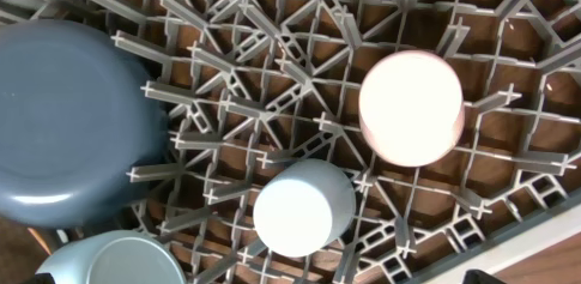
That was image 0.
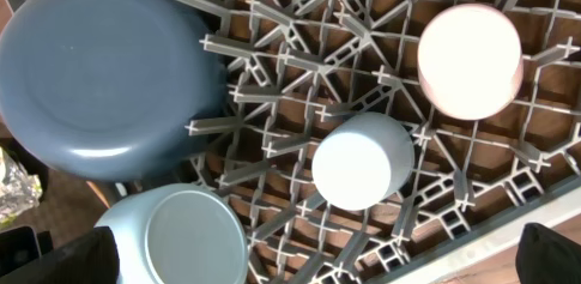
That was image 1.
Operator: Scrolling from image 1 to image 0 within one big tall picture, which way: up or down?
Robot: up
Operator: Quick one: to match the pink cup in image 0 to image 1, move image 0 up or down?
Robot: up
